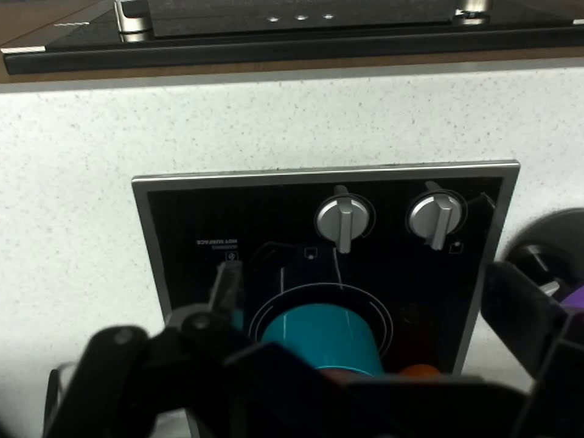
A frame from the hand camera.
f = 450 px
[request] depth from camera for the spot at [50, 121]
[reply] It's about 12.8 inches away.
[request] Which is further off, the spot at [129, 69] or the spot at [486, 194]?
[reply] The spot at [129, 69], I'd say.
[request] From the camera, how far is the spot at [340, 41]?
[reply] Looks like 17.4 inches.
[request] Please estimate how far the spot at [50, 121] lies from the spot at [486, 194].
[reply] It's about 13.4 inches.
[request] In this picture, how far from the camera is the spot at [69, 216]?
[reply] Close to 14.4 inches.
